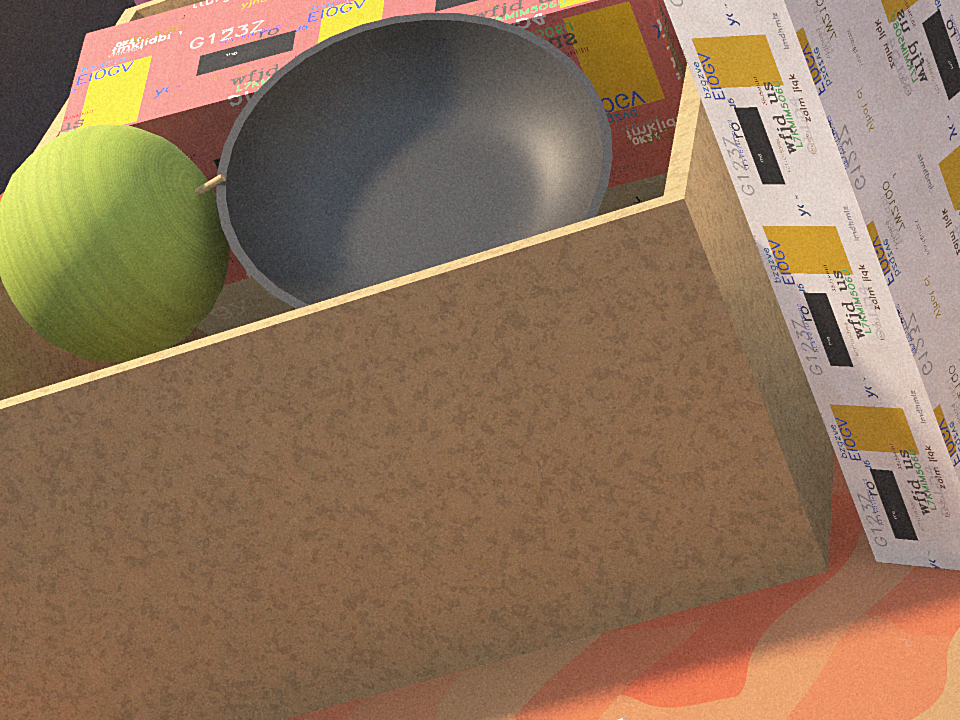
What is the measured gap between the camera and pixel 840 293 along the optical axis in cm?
84.4

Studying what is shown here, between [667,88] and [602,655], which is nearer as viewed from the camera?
[602,655]

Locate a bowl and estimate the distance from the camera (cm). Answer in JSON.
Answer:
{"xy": [408, 154], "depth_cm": 101.2}

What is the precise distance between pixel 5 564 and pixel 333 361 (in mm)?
122

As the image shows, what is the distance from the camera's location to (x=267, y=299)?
1.144 meters

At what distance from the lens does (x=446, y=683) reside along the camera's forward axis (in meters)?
0.927

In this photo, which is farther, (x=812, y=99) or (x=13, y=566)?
(x=13, y=566)

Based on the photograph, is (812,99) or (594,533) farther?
(594,533)

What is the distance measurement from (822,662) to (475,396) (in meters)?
0.121

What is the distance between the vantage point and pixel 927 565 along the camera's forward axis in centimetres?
88.0

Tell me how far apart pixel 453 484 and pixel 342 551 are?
0.131 ft

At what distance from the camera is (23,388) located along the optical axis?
3.440 feet

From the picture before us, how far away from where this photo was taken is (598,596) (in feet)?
2.996

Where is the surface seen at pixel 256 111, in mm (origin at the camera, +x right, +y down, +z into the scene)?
(-70, -78, 1005)

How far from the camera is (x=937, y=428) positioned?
2.778 feet

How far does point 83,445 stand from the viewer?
0.912 meters

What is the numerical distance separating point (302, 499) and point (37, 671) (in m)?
0.103

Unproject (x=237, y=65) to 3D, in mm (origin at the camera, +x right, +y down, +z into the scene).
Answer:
(-80, -97, 1057)
